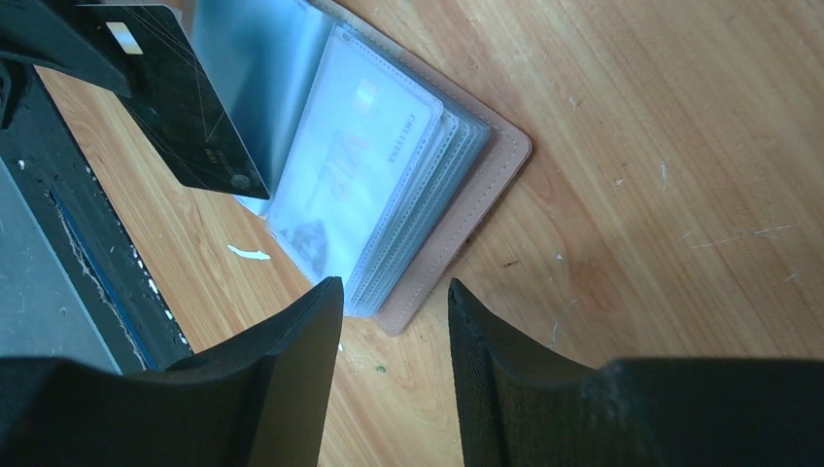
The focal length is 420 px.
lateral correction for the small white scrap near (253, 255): Left
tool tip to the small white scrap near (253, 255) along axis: 5.4 centimeters
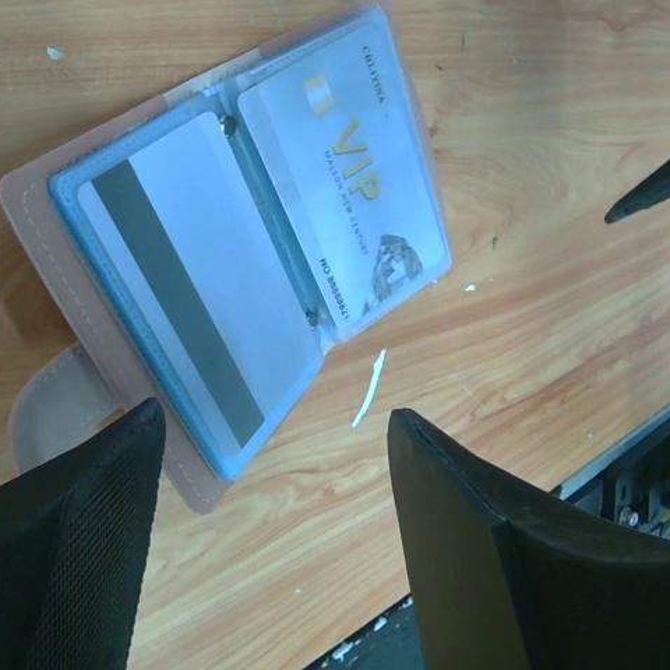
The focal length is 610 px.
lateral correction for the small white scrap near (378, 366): Right
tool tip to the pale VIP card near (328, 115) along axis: 9.4 centimeters
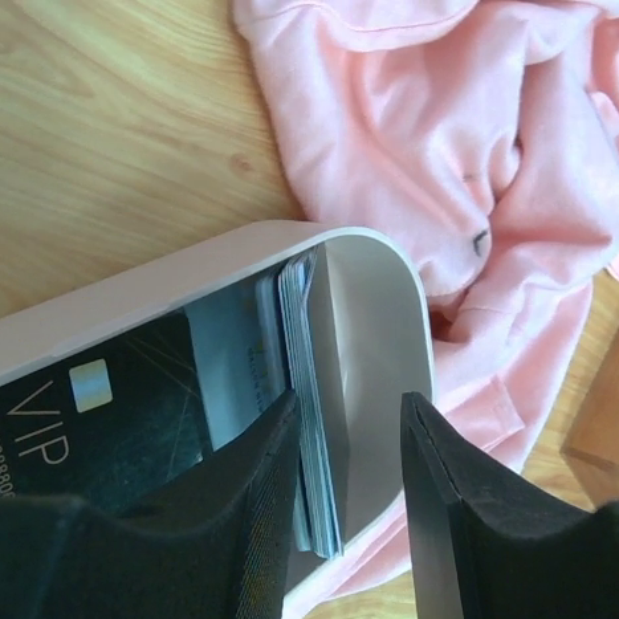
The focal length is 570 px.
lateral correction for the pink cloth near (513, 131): Right
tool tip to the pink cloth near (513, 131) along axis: 10.3 centimeters
